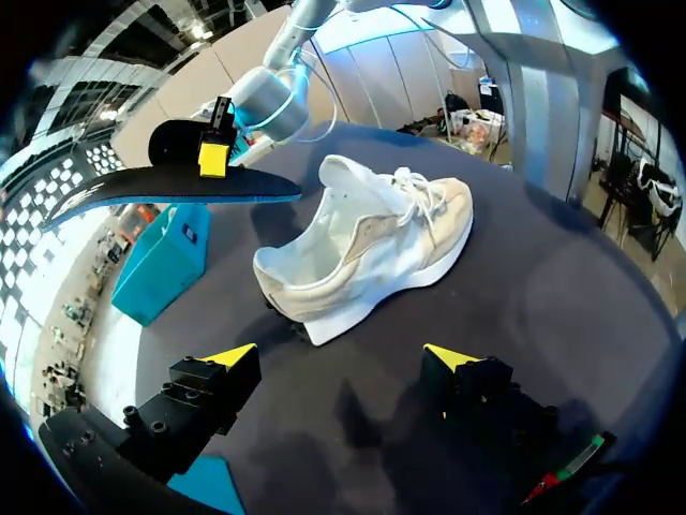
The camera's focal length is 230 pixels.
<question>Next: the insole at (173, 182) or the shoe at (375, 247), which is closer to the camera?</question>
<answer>the insole</answer>
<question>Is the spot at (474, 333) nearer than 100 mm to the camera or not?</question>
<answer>no</answer>
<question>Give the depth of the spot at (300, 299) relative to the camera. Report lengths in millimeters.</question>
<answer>approx. 210 mm</answer>
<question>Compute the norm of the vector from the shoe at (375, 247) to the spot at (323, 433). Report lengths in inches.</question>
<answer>approx. 7.8 in</answer>
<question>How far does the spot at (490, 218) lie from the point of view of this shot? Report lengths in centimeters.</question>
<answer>approx. 27.6 cm</answer>
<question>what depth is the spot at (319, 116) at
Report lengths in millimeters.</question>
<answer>approx. 1869 mm</answer>
